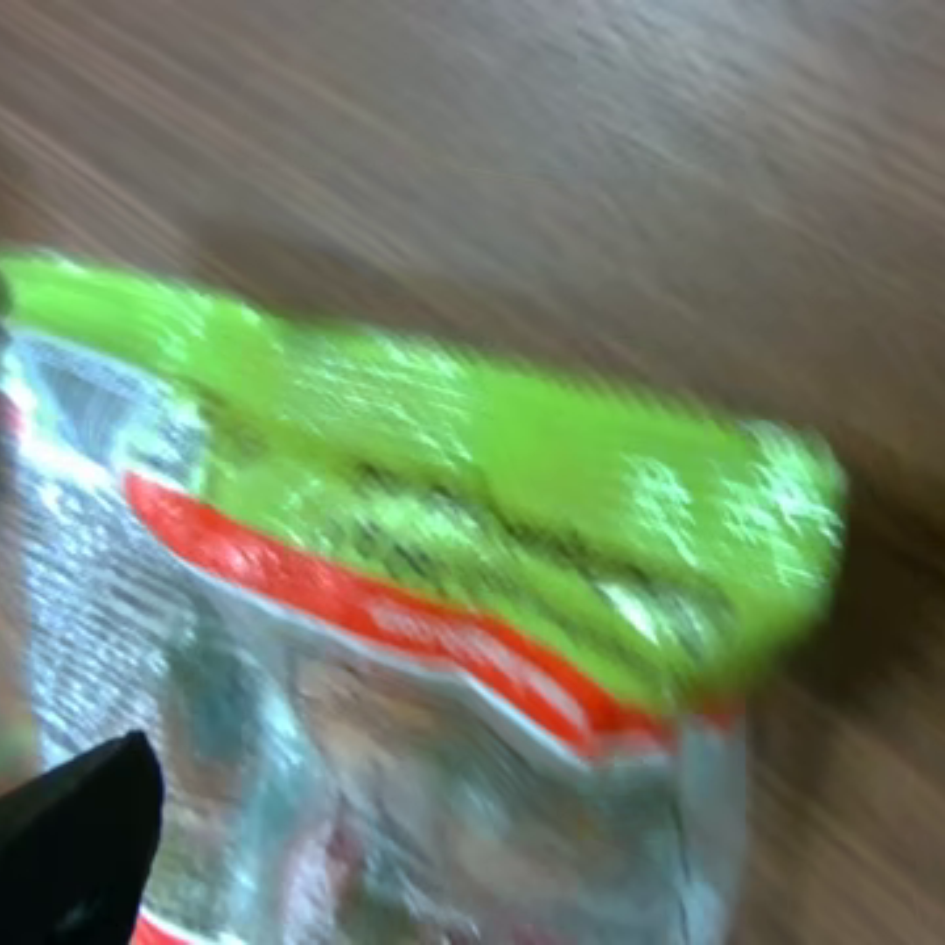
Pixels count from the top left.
Robot, how far forward along the gripper's pointing direction is the green packet at (605,515) from your fingertips? Answer in a sentence.
The approach-axis offset between the TCP and the green packet at (605,515) is 0.7 cm.
In the camera on the hand, the green packet at (605,515) is how much up or down from the gripper center line? Answer in a sentence.
The gripper-frame vertical offset from the gripper line to the green packet at (605,515) comes out to 3.0 cm up.
side-to-side offset of the green packet at (605,515) from fingertips
Answer in a sentence.
The left-right offset of the green packet at (605,515) with respect to the end effector is 0.4 cm to the right.
